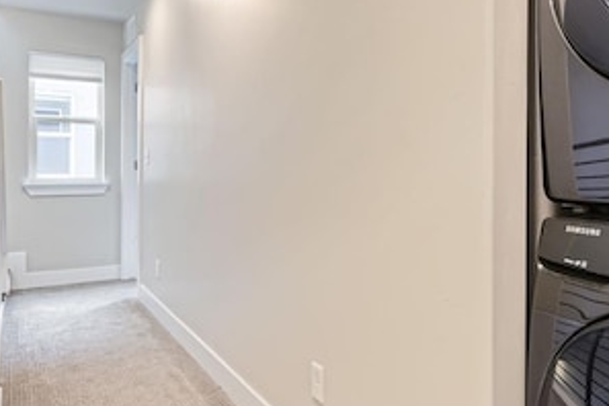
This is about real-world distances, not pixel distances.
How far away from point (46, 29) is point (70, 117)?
76 cm

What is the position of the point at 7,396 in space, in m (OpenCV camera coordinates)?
(-1.28, 0.84, 2.74)

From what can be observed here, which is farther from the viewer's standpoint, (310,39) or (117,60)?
(117,60)

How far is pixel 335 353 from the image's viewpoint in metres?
1.69

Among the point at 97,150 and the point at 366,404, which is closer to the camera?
the point at 366,404

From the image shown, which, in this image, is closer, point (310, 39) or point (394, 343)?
point (394, 343)

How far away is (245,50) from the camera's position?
232 cm

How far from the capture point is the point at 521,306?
1061mm

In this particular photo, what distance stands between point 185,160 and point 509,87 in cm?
241

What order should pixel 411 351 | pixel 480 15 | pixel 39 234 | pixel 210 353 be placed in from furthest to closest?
pixel 39 234 → pixel 210 353 → pixel 411 351 → pixel 480 15

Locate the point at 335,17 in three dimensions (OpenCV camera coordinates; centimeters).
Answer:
(10, -55, 161)

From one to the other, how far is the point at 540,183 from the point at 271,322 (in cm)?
133

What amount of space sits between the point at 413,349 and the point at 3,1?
181 inches

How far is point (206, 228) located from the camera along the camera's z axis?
2899 mm

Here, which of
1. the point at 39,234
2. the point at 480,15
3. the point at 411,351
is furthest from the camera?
the point at 39,234

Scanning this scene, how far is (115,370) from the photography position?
305 cm

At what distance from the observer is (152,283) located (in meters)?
4.07

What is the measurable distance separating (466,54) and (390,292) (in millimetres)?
622

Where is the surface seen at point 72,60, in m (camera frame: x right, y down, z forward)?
(-1.96, -1.26, 5.09)

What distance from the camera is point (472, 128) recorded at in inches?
42.3

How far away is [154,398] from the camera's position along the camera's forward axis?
266 centimetres

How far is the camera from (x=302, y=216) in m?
1.87

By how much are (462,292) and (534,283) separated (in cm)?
15
